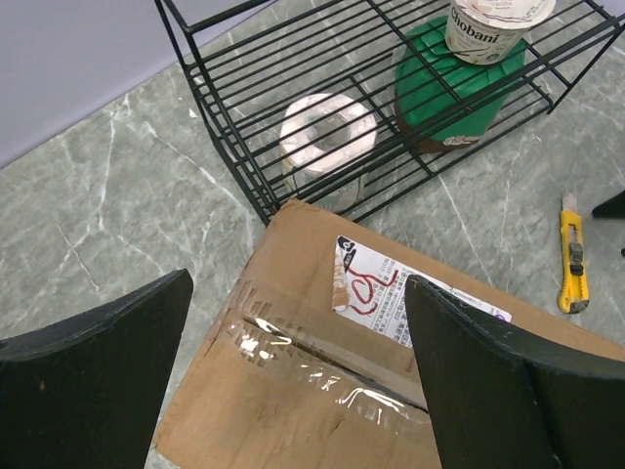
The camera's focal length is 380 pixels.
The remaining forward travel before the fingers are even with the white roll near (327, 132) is 0.250 m.
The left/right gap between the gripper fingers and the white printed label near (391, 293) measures 0.058 m right.
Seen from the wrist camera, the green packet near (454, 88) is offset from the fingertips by 0.148 m right.
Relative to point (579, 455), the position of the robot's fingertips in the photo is higher.
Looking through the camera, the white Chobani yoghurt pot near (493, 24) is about 0.328 m away.
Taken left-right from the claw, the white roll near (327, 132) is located 0.019 m right.
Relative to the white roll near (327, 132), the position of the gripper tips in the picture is lower.
